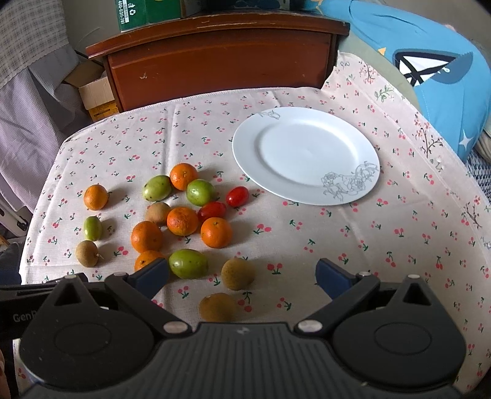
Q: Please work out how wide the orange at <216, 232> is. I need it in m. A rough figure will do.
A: The orange at <216, 232>: about 0.03 m.
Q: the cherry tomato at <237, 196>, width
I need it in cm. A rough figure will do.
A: Best guess: 3 cm.
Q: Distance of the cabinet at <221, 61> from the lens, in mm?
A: Estimated at 358 mm.
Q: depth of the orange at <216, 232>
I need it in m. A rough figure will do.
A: 0.20 m.
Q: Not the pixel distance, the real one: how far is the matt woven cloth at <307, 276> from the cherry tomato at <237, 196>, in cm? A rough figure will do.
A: I get 11 cm.
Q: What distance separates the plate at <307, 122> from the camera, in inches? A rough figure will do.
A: 13 in.
